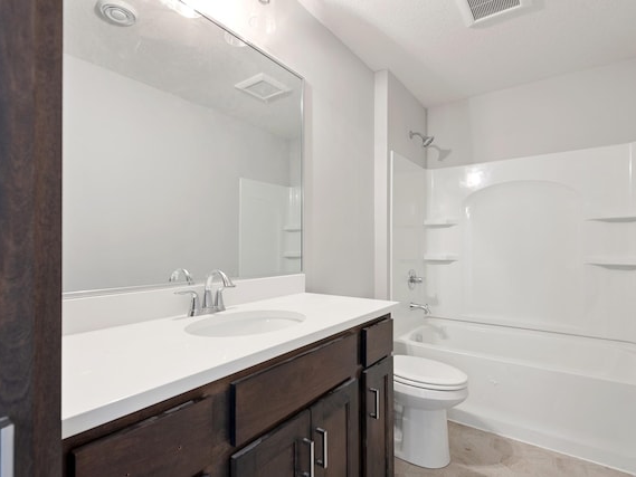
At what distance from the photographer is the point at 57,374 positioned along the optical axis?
0.40 meters

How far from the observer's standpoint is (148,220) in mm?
1178

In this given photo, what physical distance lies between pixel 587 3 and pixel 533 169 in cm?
114

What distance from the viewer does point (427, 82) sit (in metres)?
2.70

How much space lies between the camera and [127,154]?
1124mm

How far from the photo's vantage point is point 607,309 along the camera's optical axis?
7.90 ft

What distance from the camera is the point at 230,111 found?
1483 millimetres

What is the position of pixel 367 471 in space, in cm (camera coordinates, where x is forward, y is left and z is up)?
(125, -18, -84)

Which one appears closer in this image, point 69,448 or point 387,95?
point 69,448

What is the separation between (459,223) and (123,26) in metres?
2.72

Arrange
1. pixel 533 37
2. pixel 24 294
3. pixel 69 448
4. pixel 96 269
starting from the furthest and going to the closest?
pixel 533 37 > pixel 96 269 > pixel 69 448 > pixel 24 294

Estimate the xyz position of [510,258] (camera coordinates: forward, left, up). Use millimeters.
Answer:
(2811, -1577, -164)

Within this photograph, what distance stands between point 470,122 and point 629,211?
134 cm

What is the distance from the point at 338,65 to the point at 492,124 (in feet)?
5.14

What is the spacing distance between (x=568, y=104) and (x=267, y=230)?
8.33 ft

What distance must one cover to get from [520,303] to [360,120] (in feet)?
6.29

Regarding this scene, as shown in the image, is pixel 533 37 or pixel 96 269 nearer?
pixel 96 269

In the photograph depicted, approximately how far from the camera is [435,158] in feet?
10.5

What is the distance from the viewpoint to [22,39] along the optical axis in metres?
0.36

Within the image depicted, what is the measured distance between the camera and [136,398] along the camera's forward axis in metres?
0.59

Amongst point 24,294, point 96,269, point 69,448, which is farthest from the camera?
point 96,269

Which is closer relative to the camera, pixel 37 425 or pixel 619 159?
pixel 37 425

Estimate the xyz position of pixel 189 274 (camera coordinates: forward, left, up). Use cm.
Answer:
(129, 47, -13)
